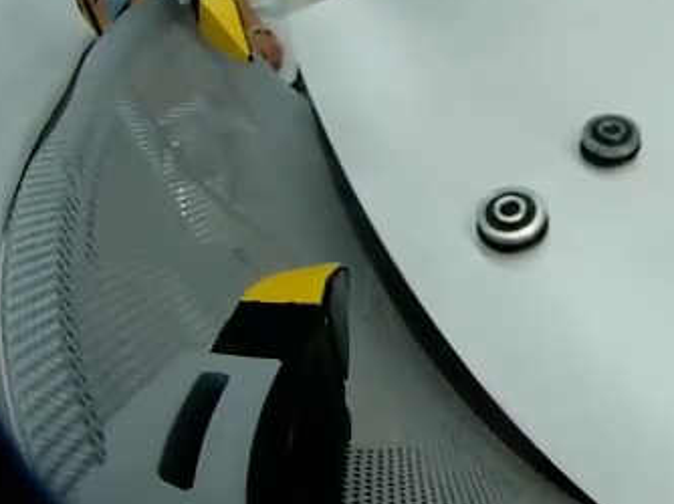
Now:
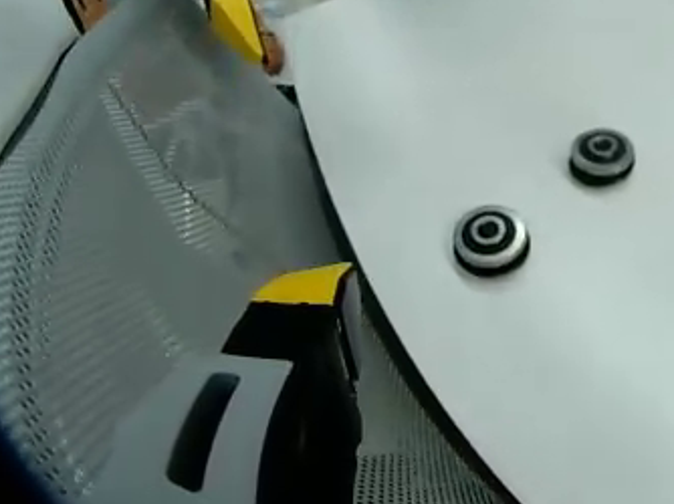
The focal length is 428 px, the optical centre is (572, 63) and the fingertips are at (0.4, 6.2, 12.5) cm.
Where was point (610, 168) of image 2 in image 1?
[619, 150]
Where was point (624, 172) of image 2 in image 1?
[632, 154]
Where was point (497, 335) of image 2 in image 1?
[520, 312]
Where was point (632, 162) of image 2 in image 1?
[639, 145]
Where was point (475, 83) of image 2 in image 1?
[482, 74]
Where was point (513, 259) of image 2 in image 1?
[533, 237]
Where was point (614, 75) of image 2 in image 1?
[616, 65]
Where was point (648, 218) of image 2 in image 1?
[656, 202]
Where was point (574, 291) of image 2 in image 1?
[588, 273]
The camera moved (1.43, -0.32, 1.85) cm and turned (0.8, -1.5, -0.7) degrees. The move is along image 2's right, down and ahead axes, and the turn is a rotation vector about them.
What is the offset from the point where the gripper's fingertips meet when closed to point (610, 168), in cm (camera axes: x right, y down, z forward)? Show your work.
In image 1: (619, 150)
Lens distortion: small
With the camera's turn undone = (619, 150) rotated by (-0.8, 1.5, 0.7) degrees = (629, 157)
Shift in x = 629 - 610 = 19 px
Pixels from centre = 629 - 572 = 57 px
Depth = (focal length * move right - pixels from centre * move ahead) / shift = (428 * 1.43 - 57 * 1.85) / 19 = (612.04 - 105.45) / 19 = 506.59 / 19 = 26.7 cm
Right of the camera ≈ 2.4 cm
Down from the camera ≈ 6.7 cm
From the fingertips = (right, down, depth) - fingertips = (2.4, 6.7, 26.7) - (0.4, 6.2, 12.5) = (2.0, 0.5, 14.2) cm
Would the fingertips close on that exact spot? no
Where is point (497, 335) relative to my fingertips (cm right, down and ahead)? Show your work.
In image 1: (520, 312)
Lens distortion: too large to triangulate
Depth ≈ 18.4 cm
Right of the camera ≈ -3.8 cm
Down from the camera ≈ 13.9 cm
From the fingertips = (right, down, depth) - fingertips = (-3.8, 13.9, 18.4) - (0.4, 6.2, 12.5) = (-4.2, 7.7, 5.9) cm
Would the fingertips close on that exact spot? no
